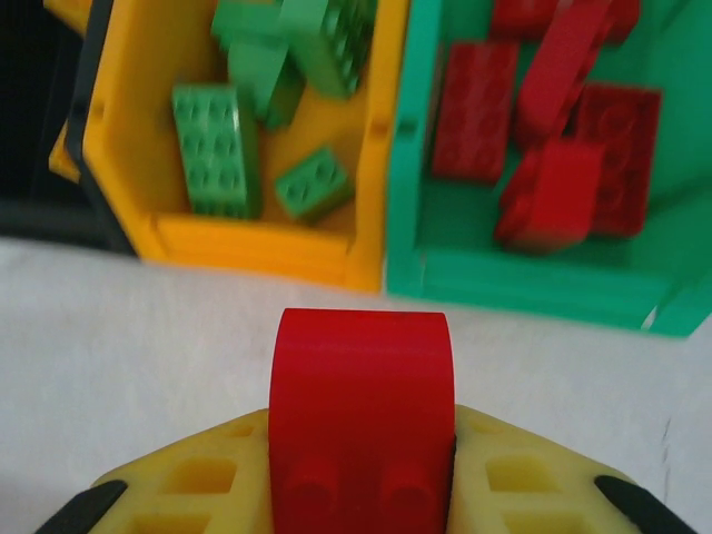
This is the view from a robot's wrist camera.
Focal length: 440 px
> Give an estimate of the distance between the green bin at (523, 284) and the red lego at (362, 389). Report lengths in cm. Format: JSON
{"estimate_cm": 12.1}
> Depth estimate for the red lego at (362, 389), please. Report lengths in cm. Format: JSON
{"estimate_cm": 7.3}
> Could you tell me how far apart pixel (25, 169) and the orange-yellow bin at (256, 239) really are, in cm? Format: JSON
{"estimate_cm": 18.0}
> Tell me how far into the scene the green bin at (523, 284) sits, measured from the camera. Report lengths in cm. Format: JSON
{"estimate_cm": 17.3}
> Do you think the orange-yellow bin at (256, 239) or pixel (25, 169) is closer to the camera? Format: JSON
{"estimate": "orange-yellow bin at (256, 239)"}
> Give me the depth of pixel (246, 392). Report lengths in cm. Format: JSON
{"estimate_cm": 23.3}
> Is pixel (94, 224) or is pixel (692, 69) the farther one from the camera? Format: JSON
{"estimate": "pixel (94, 224)"}
